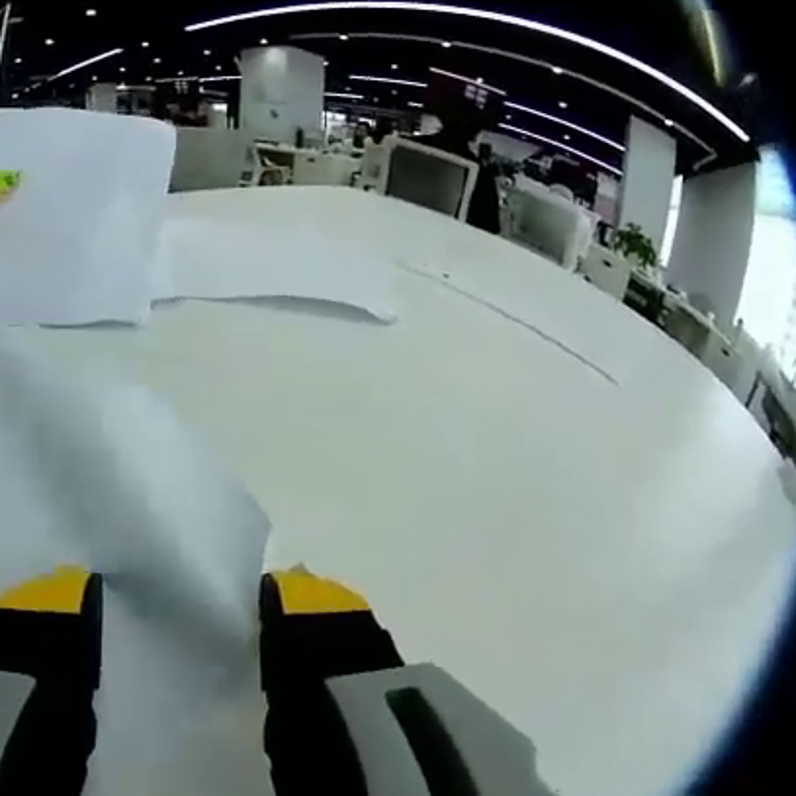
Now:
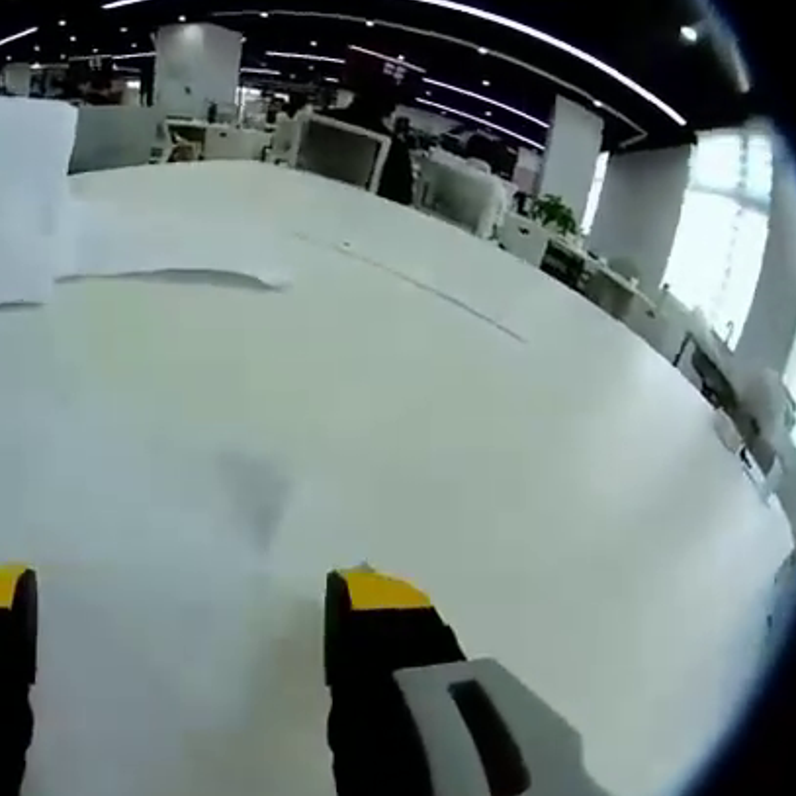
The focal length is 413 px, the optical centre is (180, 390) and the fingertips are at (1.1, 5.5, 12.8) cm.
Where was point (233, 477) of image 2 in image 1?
[321, 504]
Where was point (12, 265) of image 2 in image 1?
[105, 282]
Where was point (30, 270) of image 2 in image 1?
[125, 289]
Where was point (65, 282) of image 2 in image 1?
[163, 303]
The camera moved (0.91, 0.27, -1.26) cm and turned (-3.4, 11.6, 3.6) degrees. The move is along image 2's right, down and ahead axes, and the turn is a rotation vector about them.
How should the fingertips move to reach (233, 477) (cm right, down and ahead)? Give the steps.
Same point in image 1: (321, 504)
Lens distortion: too large to triangulate
Depth by eye ≈ 16.3 cm
Right of the camera = (x − centre x) × depth / focal length = (233 − 180) × 16.3 / 413 = 2.1 cm
Down from the camera = (y − centre y) × depth / focal length = (477 − 390) × 16.3 / 413 = 3.4 cm
From the fingertips = (right, down, depth) − fingertips = (2.1, 3.4, 16.3) − (1.1, 5.5, 12.8) = (1.0, -2.1, 3.5) cm
Between the fingers? no
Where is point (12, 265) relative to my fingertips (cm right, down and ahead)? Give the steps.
Same point in image 1: (105, 282)
Lens distortion: too large to triangulate
Depth by eye ≈ 29.1 cm
Right of the camera ≈ -13.0 cm
Down from the camera ≈ -9.8 cm
From the fingertips = (right, down, depth) − fingertips = (-13.0, -9.8, 29.1) − (1.1, 5.5, 12.8) = (-14.1, -15.3, 16.3) cm
Between the fingers? no
